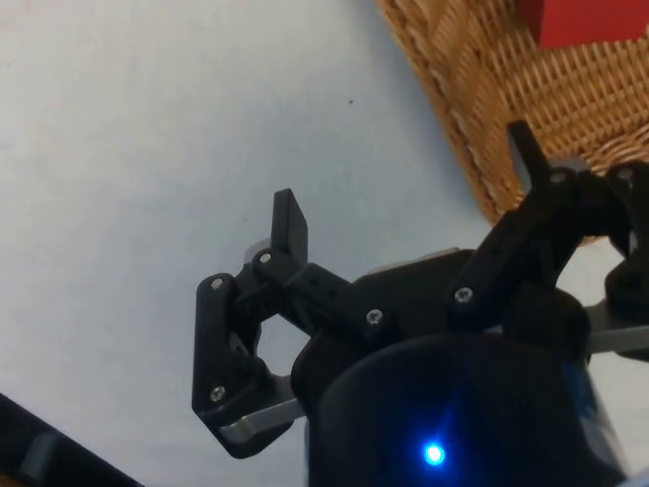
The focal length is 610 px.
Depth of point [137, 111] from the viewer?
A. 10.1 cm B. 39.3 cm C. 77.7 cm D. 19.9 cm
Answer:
B
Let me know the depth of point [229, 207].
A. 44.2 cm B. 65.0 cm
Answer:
A
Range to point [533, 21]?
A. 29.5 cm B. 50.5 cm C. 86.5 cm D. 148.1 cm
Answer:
A
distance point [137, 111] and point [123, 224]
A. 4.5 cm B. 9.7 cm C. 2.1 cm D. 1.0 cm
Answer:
B
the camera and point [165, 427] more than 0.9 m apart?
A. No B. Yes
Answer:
A
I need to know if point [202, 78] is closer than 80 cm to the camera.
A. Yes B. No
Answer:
A
